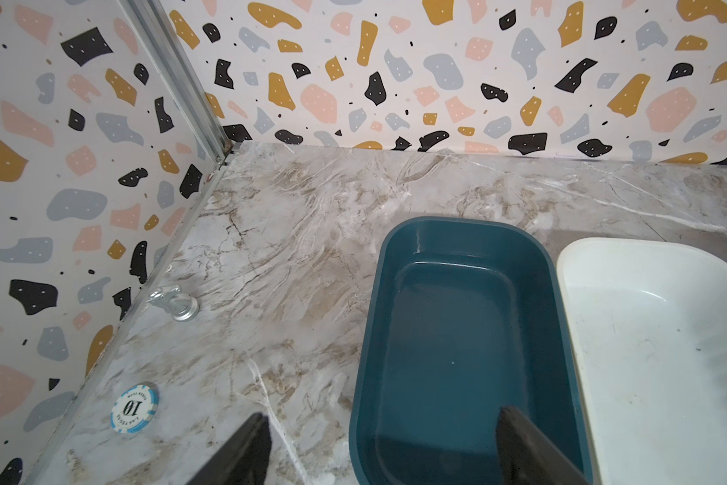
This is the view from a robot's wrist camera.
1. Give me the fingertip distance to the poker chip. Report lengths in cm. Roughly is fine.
31
